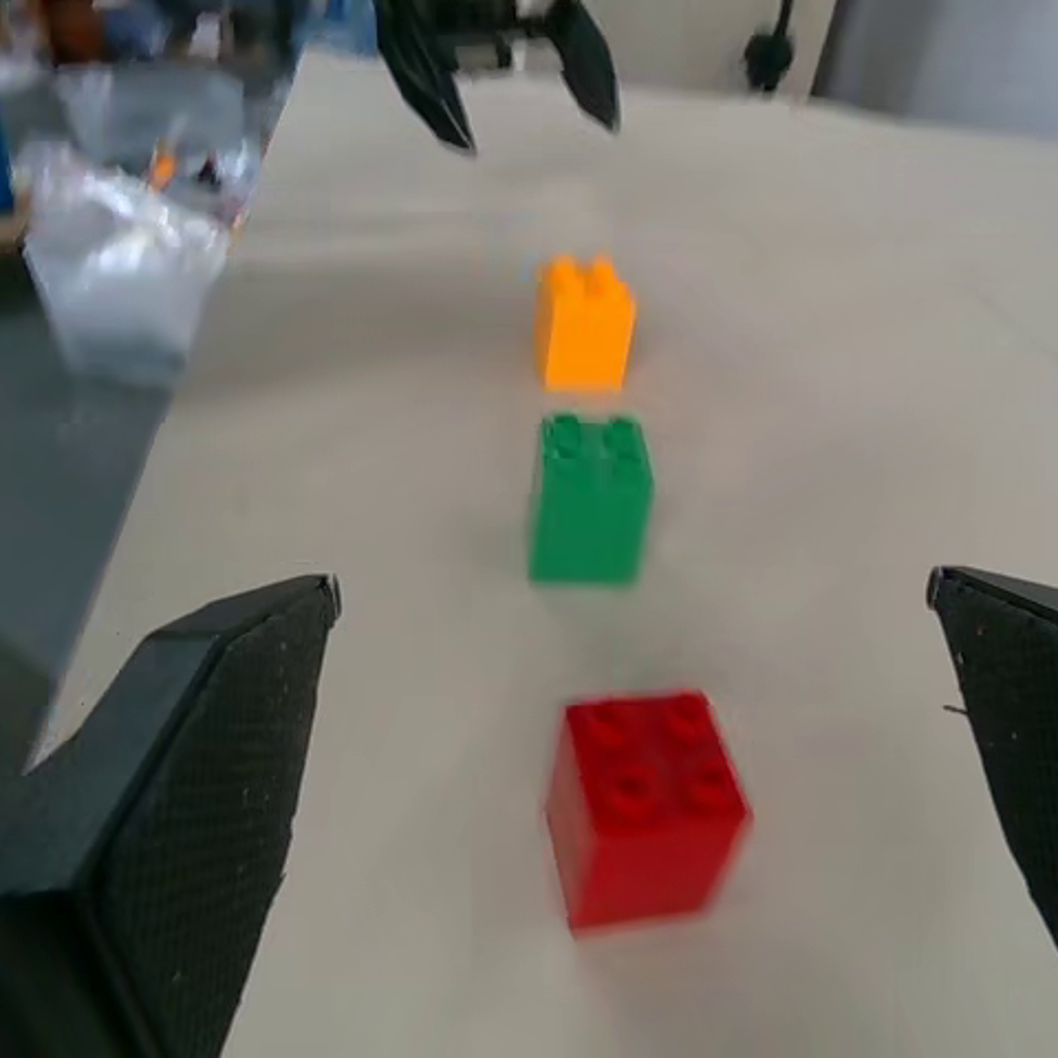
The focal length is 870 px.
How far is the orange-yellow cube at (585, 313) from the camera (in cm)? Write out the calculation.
Physical span ≈ 5.0 cm
Opposite edges: (585, 261), (585, 393)
Span in pixels = 393 - 261 = 132 px
Depth = focal length * physical span / span in pixels = 870 * 5.0 / 132 = 33.0 cm
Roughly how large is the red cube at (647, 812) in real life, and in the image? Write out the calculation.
Physical span ≈ 4.6 cm
Opposite edges: (628, 698), (666, 917)
Span in pixels = sqrt((666 - 628)^2 + (917 - 698)^2) = 222 px
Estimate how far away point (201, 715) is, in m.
0.067
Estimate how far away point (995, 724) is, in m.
0.090
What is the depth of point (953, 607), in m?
0.101
